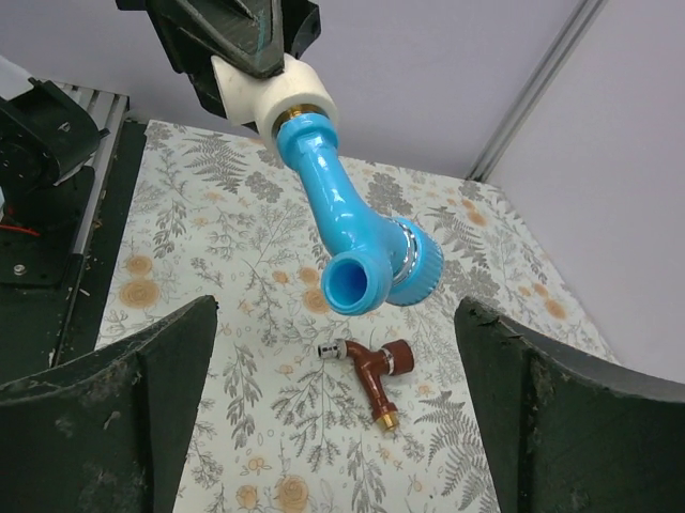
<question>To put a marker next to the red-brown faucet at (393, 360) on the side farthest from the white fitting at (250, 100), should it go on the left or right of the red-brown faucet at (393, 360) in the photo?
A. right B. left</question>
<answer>A.</answer>
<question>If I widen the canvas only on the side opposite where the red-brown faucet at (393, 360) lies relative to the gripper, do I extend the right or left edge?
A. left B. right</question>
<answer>A.</answer>
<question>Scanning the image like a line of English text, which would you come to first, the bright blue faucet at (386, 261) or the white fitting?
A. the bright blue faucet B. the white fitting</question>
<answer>B.</answer>
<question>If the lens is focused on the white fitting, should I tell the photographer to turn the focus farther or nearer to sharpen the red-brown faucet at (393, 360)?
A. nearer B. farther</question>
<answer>B.</answer>
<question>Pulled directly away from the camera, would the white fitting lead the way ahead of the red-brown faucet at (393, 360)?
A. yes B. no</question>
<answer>B.</answer>
